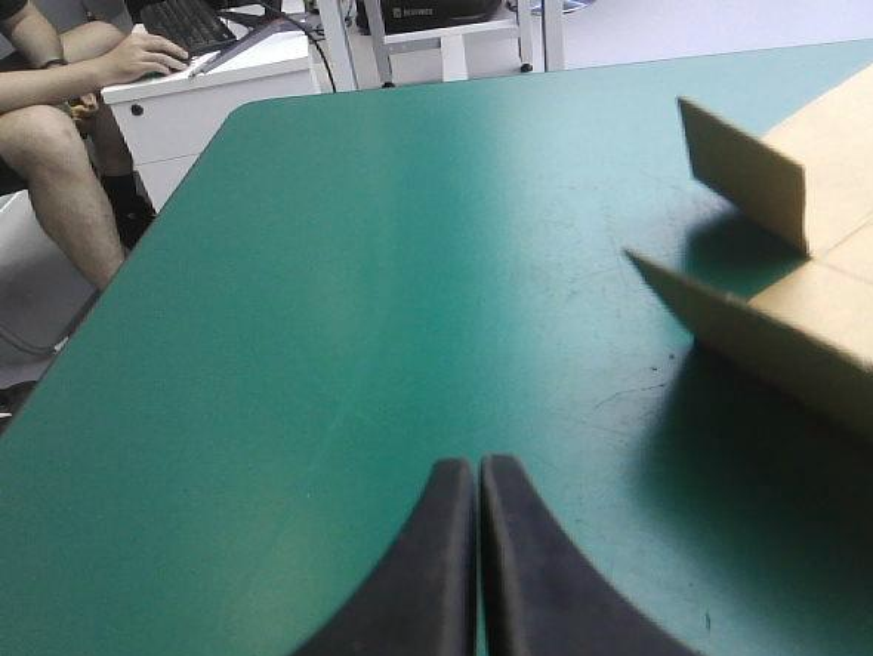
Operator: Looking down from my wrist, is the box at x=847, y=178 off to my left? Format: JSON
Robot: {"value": false}
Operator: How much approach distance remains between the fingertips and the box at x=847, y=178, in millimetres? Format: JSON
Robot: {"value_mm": 356}
